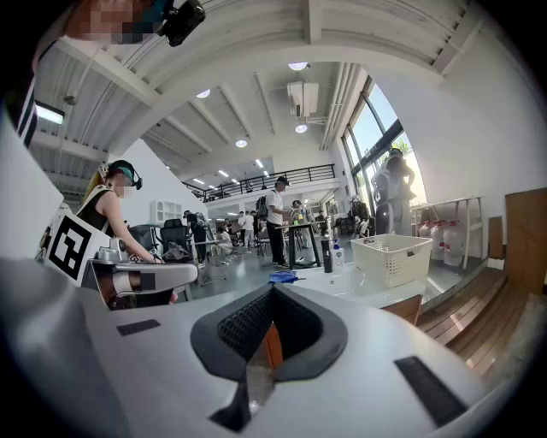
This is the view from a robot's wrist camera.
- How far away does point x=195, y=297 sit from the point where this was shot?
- 1.37 m
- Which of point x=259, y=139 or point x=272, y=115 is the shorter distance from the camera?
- point x=272, y=115
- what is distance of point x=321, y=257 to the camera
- 2.49 m
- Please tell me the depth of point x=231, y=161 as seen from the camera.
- 6.75 m
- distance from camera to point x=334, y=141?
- 5.24 m
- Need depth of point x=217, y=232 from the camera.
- 4.54 m
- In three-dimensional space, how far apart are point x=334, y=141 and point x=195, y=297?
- 7.22 m
